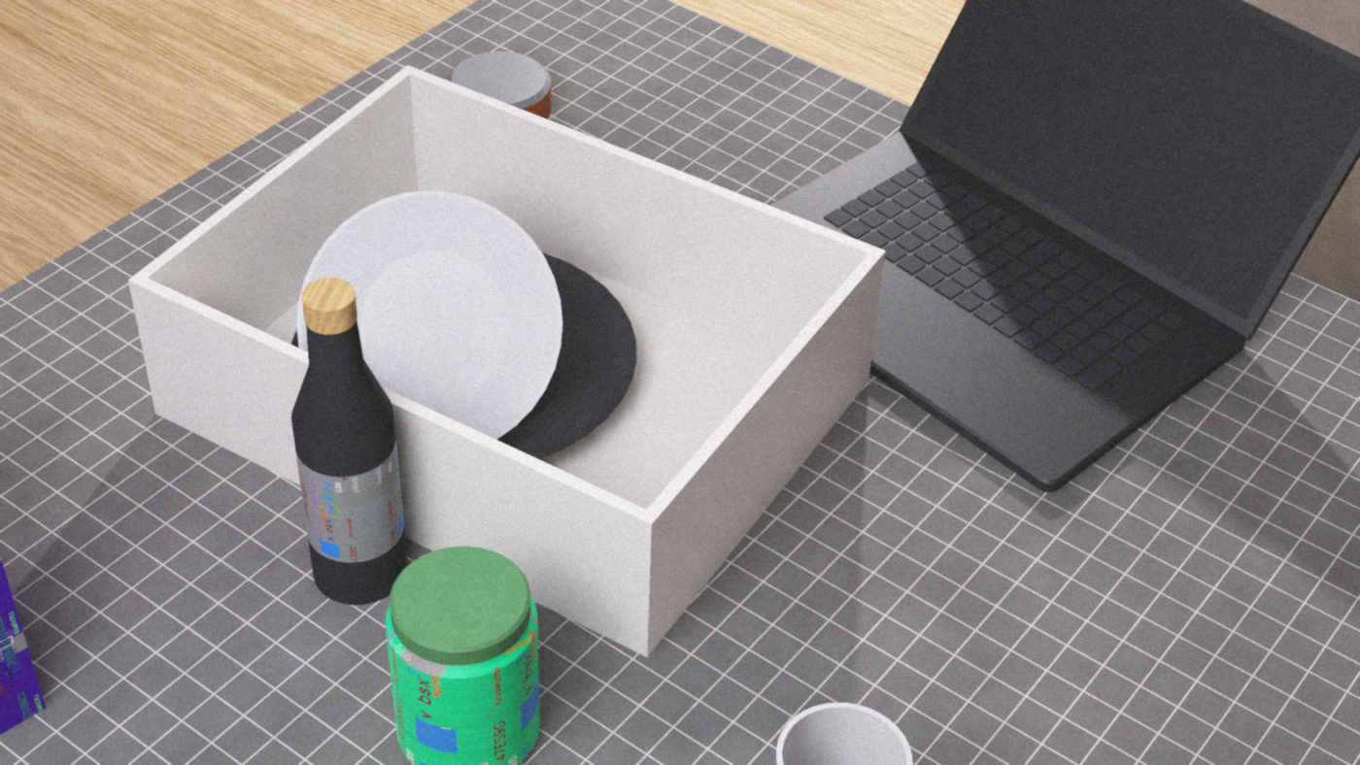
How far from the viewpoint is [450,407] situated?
133.1 centimetres

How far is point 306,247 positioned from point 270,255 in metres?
0.04

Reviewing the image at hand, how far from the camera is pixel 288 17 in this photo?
2.87 m

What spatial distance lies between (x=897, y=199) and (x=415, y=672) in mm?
640

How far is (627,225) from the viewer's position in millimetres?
1439

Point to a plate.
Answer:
(448, 305)

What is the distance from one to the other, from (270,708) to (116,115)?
1682mm

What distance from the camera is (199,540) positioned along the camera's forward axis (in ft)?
4.20

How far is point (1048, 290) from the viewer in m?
1.47

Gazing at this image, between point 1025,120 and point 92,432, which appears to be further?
point 1025,120

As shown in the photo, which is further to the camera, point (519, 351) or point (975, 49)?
point (975, 49)

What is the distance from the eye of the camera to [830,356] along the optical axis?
4.309 ft

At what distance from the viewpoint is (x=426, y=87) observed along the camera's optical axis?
1.47m

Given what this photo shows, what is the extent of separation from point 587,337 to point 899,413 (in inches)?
9.01

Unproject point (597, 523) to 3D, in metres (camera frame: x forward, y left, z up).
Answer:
(1.167, 0.048, -0.083)

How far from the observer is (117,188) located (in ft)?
8.41

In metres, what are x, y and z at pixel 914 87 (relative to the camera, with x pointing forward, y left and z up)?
(2.791, -0.331, 0.417)

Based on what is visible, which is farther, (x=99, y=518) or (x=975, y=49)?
(x=975, y=49)

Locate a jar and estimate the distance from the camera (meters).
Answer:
[463, 659], 1.071 meters
